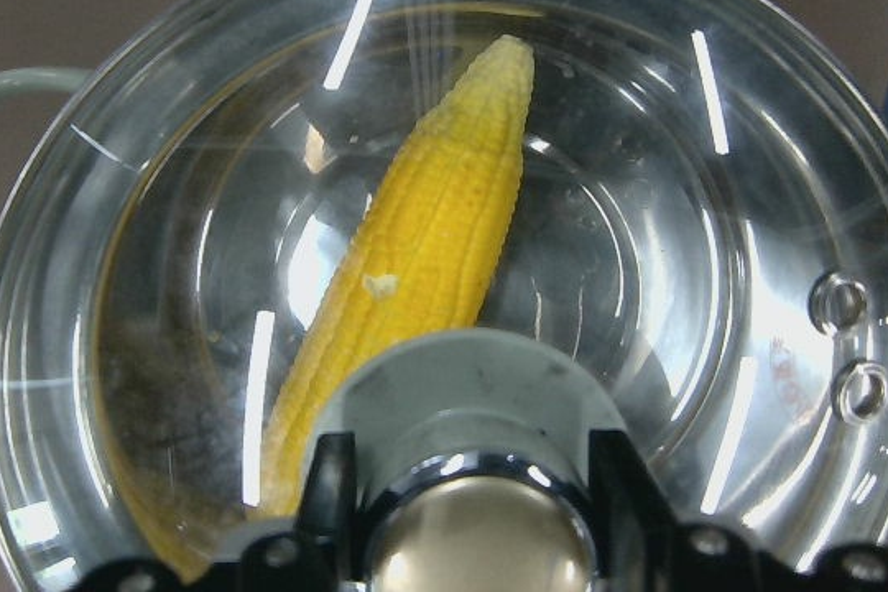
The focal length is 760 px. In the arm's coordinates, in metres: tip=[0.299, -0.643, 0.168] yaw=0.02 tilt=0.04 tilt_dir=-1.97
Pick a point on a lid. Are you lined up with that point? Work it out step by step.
Lid: at (706, 231)
Where the gripper would land: (472, 477)
Error right in the image ≈ 0.084 m
Error up in the image ≈ 0.033 m
Image right, in the arm's axes = (cos(yaw), sin(yaw)) = (cos(0.02), sin(0.02)) = (1.000, 0.020)
Image up, in the arm's axes = (-sin(yaw), cos(yaw)) = (-0.020, 1.000)
Move = error right × image right + error up × image up = 0.084 × (1.000, 0.020) + 0.033 × (-0.020, 1.000) = (0.083, 0.035) m
Target = tip + move = (0.299, -0.643) + (0.083, 0.035) = (0.382, -0.608) m
Distance to move = √(0.083² + 0.035²) = 0.090 m
Lined up (within 0.02 m)? 0.090 ≥ 0.02, so no
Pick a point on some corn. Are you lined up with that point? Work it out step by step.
Corn: at (413, 278)
Where the gripper would land: (472, 477)
Error right in the image ≈ -0.012 m
Error up in the image ≈ 0.026 m
Image right, in the arm's axes = (cos(yaw), sin(yaw)) = (cos(0.02), sin(0.02)) = (1.000, 0.020)
Image up, in the arm's axes = (-sin(yaw), cos(yaw)) = (-0.020, 1.000)
Move = error right × image right + error up × image up = -0.012 × (1.000, 0.020) + 0.026 × (-0.020, 1.000) = (-0.013, 0.026) m
Target = tip + move = (0.299, -0.643) + (-0.013, 0.026) = (0.286, -0.617) m
Distance to move = √((-0.013)² + 0.026²) = 0.029 m
Lined up (within 0.02 m)? 0.029 ≥ 0.02, so no
